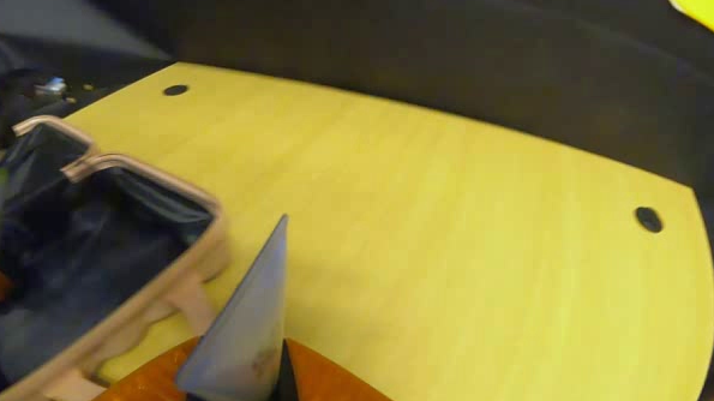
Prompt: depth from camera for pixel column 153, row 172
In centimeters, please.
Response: 36.4 centimeters

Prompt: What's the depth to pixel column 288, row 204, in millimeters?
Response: 440 millimeters

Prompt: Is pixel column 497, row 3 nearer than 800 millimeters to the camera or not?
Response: yes

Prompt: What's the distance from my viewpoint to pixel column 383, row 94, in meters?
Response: 0.625 meters

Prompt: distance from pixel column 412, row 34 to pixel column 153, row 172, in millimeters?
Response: 413 millimeters

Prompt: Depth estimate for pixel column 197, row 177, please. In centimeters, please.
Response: 47.0 centimeters

